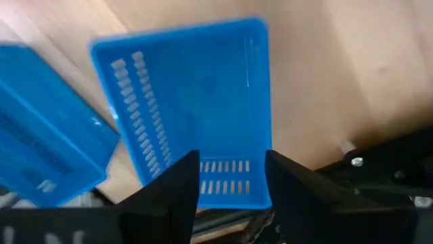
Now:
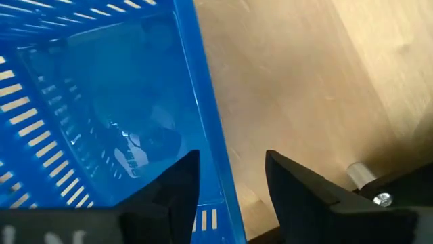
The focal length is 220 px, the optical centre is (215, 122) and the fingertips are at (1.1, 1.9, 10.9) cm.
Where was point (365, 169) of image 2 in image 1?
[350, 144]
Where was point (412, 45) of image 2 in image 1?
[388, 68]
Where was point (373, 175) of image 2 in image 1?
[354, 147]
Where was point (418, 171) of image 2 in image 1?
[381, 146]
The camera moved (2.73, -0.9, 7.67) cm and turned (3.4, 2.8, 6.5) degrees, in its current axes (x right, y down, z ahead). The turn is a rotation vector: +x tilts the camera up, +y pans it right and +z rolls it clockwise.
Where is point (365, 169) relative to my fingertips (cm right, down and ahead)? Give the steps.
In image 1: (350, 144)
Lens distortion: small
Without the rotation = (350, 144) rotated by (-3.4, -2.8, -6.5) degrees = (339, 142)
Disparity in y = 142 − 169 = -27 px
Pixels from centre = 142 − 122 = 20 px
Depth = (focal length × move down − pixels from centre × move ahead) ÷ disparity = (220 × (-0.9) − 20 × 7.67) ÷ (-27) = (-198 − 153.4) ÷ (-27) = -351.4 ÷ (-27) = 13.0 cm
Right of the camera = (x − centre x) × depth ÷ focal length = (365 − 215) × 13.0 ÷ 220 = 8.9 cm
Down from the camera = (y − centre y) × depth ÷ focal length = (169 − 122) × 13.0 ÷ 220 = 2.8 cm
From the fingertips = (right, down, depth) − fingertips = (8.9, 2.8, 13.0) − (1.1, 1.9, 10.9) = (7.8, 0.9, 2.1) cm
If I closed now, would that point be between the fingertips? no
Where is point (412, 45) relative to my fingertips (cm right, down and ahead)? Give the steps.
In image 1: (388, 68)
Lens distortion: small
Without the rotation = (388, 68) rotated by (-3.4, -2.8, -6.5) degrees = (363, 66)
Disparity in x = 363 − 412 = -49 px
Pixels from centre = 363 − 215 = 148 px
Depth = (focal length × move right − pixels from centre × move ahead) ÷ disparity = (220 × 2.73 − 148 × 7.67) ÷ (-49) = (600.6 − 1135.16) ÷ (-49) = -534.56 ÷ (-49) = 10.9 cm
Right of the camera ≈ 9.9 cm
Down from the camera ≈ -3.9 cm
From the fingertips = (right, down, depth) − fingertips = (9.9, -3.9, 10.9) − (1.1, 1.9, 10.9) = (8.8, -5.8, 0.0) cm
If I closed now, would that point be between the fingertips? no
